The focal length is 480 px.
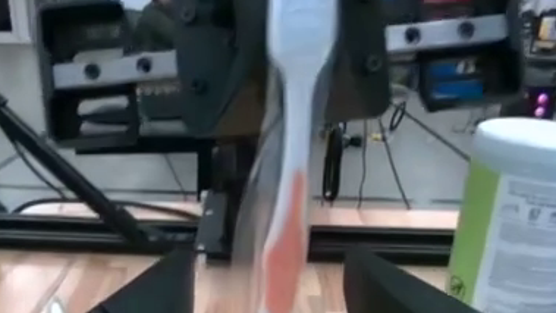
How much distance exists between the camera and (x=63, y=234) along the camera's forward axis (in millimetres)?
614

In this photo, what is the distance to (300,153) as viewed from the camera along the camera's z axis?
11.4 cm

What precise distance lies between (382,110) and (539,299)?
1.169ft

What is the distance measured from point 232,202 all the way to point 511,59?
479 mm

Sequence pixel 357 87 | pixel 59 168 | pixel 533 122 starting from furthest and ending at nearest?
pixel 59 168 → pixel 533 122 → pixel 357 87

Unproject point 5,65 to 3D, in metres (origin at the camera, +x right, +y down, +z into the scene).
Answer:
(-2.758, -0.926, 4.573)

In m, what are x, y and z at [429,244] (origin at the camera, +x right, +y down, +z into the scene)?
(0.201, 0.119, 0.660)

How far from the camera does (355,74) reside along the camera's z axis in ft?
0.568

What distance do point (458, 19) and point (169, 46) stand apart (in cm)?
11.0

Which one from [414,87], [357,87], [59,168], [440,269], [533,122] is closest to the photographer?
[357,87]

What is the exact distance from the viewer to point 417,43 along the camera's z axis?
0.189m

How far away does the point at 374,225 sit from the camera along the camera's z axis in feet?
2.359

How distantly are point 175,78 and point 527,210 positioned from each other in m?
0.350

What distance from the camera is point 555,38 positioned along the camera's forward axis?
4.730m

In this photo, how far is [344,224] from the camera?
71.8cm

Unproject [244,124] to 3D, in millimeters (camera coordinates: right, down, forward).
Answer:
(-12, -11, 167)

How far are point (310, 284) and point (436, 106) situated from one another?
16.26 inches

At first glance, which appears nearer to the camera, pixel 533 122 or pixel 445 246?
pixel 533 122

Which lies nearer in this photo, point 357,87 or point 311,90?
point 311,90

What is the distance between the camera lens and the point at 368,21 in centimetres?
17.3

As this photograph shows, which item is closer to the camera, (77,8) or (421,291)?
(421,291)

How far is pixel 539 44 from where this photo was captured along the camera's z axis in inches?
189.35

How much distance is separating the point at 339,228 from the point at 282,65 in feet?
1.947
